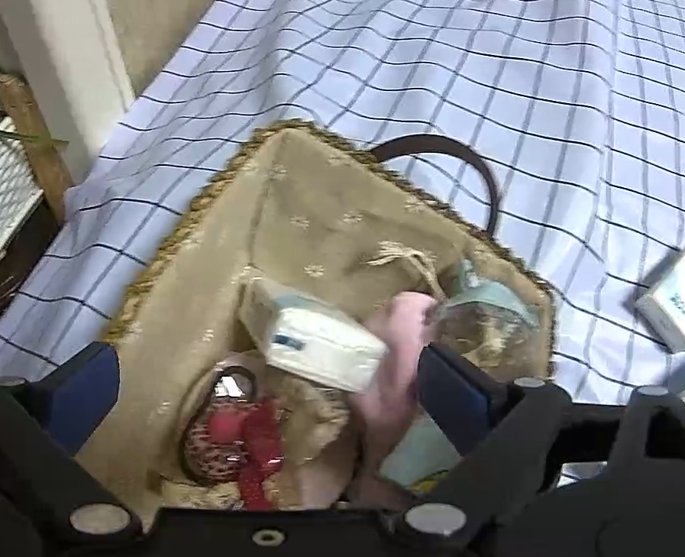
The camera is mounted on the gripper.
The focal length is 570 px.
- pink cloth visible? True or false?
- true
- what depth is the woven basket at (189, 248) at
Measure in inches. Don't guess: give 'not visible' if it isn't shown.
- roughly 8.3 inches
- Work out how far the white tissue pack at (327, 344) is from the camera's viewpoint. Measure in inches. Don't guess: give 'not visible' if it isn't shown.
- roughly 9.6 inches
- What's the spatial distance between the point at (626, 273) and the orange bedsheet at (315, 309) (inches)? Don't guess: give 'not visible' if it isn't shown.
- not visible
- how far away is the checked bedsheet at (533, 88) from the point at (334, 418)
Measure in inches. Don't guess: give 'not visible' if it isn't shown.
- roughly 12.9 inches
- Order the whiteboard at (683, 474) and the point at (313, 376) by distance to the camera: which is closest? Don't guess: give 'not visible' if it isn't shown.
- not visible
